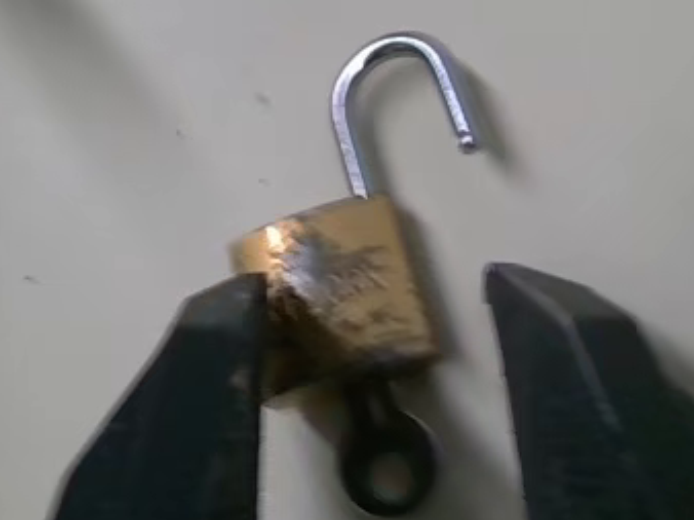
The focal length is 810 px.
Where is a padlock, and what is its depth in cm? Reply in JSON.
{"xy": [356, 329], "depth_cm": 10.6}
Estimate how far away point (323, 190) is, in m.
0.125
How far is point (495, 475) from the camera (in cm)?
10.2
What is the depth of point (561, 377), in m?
0.076
